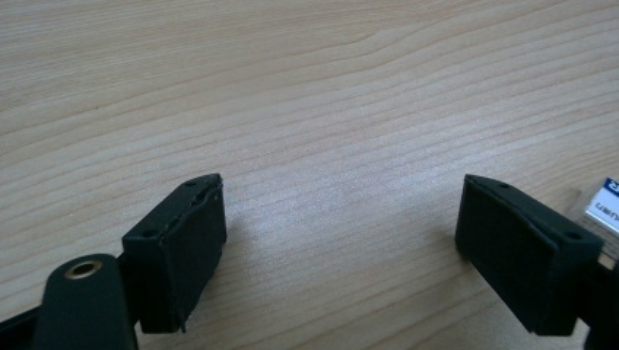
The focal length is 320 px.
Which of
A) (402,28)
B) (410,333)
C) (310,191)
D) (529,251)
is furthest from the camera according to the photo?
(402,28)

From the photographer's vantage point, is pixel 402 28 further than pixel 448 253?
Yes

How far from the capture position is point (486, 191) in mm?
75

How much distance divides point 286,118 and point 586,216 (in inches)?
4.09

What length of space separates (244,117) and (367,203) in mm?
59

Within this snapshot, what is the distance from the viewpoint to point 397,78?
5.40 inches

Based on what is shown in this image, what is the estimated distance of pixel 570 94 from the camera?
0.133 meters

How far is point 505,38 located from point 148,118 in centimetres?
16.6

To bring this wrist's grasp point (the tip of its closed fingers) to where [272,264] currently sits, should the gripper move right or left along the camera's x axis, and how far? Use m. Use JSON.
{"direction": "left", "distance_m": 0.021}

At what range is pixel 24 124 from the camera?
126 mm

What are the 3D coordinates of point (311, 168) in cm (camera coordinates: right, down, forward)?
(0.1, -0.3, 11.6)

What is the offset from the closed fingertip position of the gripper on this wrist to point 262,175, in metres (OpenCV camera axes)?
(-0.027, -0.007, 0.001)

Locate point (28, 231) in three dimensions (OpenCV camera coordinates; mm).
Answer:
(-93, 19, 104)

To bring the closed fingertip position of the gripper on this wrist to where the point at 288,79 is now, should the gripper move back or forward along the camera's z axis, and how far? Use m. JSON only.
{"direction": "forward", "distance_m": 0.024}

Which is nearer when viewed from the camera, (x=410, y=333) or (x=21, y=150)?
(x=410, y=333)

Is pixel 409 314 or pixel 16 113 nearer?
pixel 409 314

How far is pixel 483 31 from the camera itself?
0.152 m

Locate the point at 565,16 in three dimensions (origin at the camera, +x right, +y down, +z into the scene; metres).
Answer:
(0.128, -0.080, 0.158)

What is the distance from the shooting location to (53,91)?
134 mm

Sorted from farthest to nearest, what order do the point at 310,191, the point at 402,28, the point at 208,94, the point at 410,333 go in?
the point at 402,28 > the point at 208,94 > the point at 310,191 > the point at 410,333

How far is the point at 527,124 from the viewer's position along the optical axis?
0.125 metres

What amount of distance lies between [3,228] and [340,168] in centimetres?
11.6

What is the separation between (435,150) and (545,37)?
3.61 inches

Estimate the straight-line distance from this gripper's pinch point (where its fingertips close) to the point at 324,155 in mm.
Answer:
16

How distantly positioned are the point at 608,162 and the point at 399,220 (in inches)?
3.29

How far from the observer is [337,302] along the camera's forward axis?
9.4 cm

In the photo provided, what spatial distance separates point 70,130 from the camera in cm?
12.4
